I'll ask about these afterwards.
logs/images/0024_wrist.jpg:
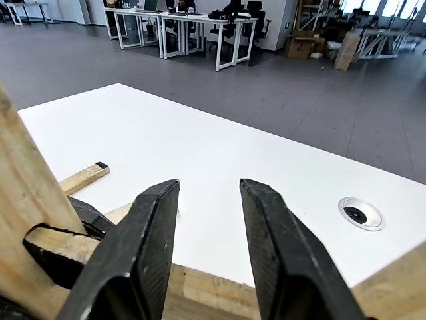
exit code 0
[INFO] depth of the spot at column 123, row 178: 30.4 cm
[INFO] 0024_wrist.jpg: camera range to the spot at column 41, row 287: 8.5 cm
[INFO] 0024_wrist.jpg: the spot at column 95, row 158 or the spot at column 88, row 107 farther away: the spot at column 88, row 107
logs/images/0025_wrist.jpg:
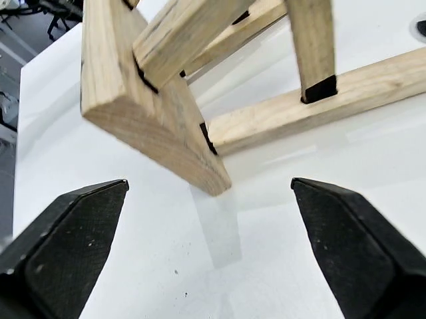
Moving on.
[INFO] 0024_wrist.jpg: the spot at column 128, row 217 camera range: 6.5 cm
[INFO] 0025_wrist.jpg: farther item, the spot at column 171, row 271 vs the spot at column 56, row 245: the spot at column 171, row 271
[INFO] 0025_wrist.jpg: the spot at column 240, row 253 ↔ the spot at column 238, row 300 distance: 3.2 cm
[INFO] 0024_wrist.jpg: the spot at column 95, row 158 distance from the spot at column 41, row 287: 29.2 cm
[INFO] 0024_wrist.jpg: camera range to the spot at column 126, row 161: 33.6 cm
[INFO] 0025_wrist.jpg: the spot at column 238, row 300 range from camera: 14.9 cm
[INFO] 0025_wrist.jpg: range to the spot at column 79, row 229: 6.6 cm
